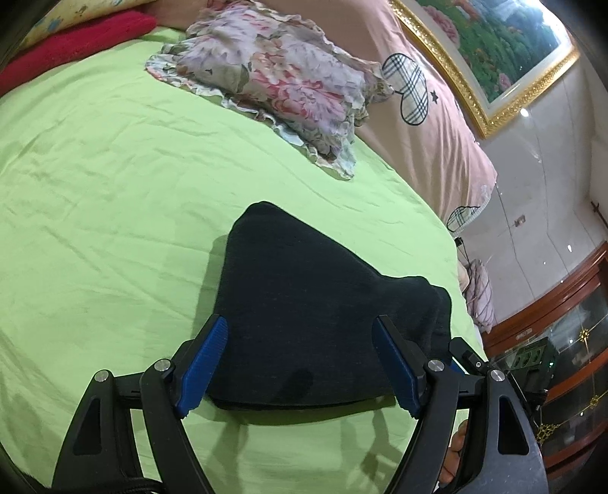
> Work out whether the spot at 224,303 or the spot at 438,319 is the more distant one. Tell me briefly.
the spot at 438,319
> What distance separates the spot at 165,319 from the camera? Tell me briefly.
0.144 m.
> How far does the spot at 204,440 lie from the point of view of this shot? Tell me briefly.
Roughly 0.112 m.
